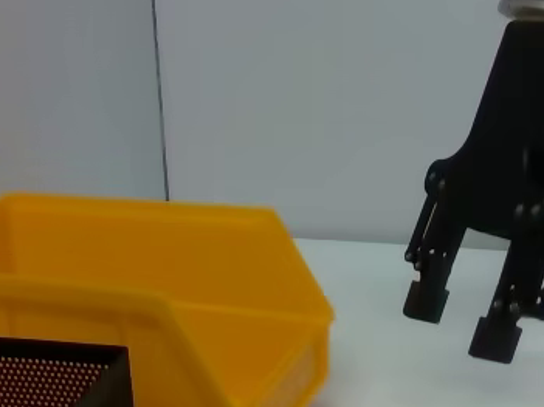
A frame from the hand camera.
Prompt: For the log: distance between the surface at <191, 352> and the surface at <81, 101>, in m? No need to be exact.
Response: 0.39 meters

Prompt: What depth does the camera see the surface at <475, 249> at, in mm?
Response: 830 millimeters

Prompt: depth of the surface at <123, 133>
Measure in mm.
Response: 830 millimeters

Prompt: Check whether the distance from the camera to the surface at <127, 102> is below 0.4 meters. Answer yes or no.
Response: No

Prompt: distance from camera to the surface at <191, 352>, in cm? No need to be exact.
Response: 42 centimeters

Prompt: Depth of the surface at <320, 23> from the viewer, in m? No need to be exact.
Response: 0.83 meters

